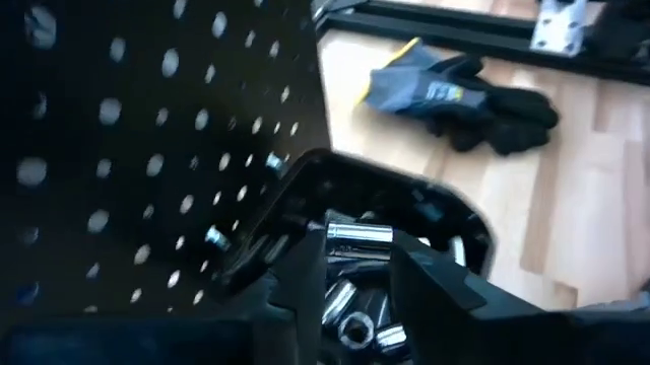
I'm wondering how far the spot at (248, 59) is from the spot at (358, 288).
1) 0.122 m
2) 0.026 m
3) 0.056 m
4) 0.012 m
1
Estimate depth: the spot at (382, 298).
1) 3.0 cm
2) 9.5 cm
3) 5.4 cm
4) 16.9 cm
4
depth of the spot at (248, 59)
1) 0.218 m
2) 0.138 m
2
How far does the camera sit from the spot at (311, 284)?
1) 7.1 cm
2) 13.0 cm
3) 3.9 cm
1
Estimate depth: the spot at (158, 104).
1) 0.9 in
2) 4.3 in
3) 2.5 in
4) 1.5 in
2
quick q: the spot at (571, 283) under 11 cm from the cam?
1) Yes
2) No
2
